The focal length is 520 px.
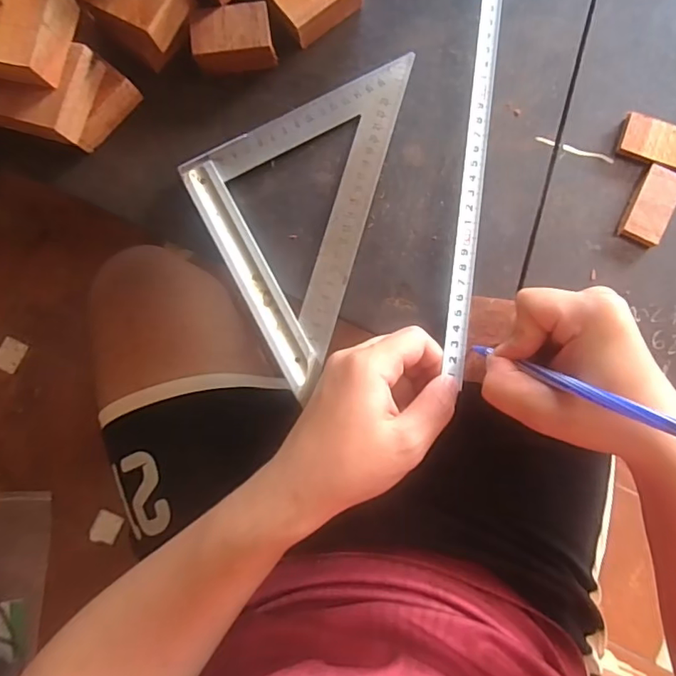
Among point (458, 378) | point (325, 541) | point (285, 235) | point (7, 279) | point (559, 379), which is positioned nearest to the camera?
point (559, 379)

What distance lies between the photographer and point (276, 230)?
373 mm

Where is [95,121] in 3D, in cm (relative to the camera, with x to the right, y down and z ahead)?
(-16.6, -15.2, 35.7)

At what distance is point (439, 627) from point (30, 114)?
0.435 metres

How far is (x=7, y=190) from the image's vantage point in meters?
1.212

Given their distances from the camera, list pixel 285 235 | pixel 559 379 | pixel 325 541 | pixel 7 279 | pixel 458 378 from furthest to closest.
1. pixel 7 279
2. pixel 325 541
3. pixel 285 235
4. pixel 458 378
5. pixel 559 379

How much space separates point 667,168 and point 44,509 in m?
1.360

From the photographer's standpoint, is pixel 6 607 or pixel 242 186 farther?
pixel 6 607

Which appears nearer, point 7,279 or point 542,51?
point 542,51

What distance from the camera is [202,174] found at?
0.363 meters

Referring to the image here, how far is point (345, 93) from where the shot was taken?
36.7 cm

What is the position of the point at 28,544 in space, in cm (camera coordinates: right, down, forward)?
(-66.9, 43.5, 125.7)

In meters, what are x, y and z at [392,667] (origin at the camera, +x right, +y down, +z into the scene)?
(0.035, 0.193, 0.340)

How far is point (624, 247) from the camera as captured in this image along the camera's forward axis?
0.357 m

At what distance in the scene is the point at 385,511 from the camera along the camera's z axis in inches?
18.78

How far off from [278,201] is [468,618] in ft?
1.093

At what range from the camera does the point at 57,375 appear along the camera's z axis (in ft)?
4.277

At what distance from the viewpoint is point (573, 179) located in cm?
36.0

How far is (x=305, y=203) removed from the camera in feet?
1.215

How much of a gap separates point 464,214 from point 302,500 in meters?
0.199

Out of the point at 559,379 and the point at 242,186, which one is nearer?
the point at 559,379

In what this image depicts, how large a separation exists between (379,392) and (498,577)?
0.819ft

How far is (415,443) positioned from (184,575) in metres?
0.151
